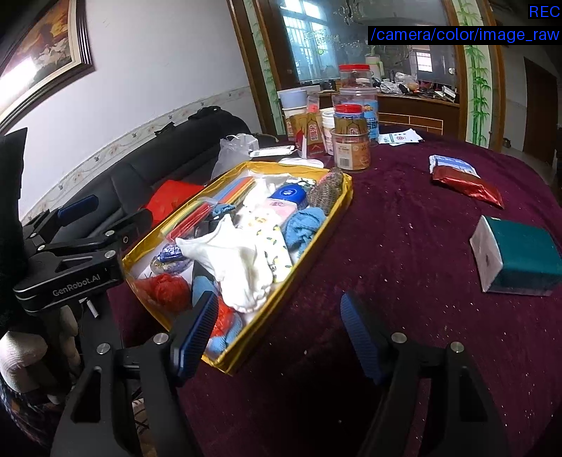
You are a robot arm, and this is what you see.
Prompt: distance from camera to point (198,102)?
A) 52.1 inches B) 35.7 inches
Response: A

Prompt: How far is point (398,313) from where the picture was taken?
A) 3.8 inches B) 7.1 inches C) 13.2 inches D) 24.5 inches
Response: B

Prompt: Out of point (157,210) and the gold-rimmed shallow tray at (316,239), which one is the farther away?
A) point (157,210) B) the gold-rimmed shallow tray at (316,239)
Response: A

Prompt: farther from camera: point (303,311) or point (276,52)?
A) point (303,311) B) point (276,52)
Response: B

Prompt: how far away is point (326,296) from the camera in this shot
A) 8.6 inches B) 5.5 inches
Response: A

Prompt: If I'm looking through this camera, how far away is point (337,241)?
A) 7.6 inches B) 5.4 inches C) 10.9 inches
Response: C

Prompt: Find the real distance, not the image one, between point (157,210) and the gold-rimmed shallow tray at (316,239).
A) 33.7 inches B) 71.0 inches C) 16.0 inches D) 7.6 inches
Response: A

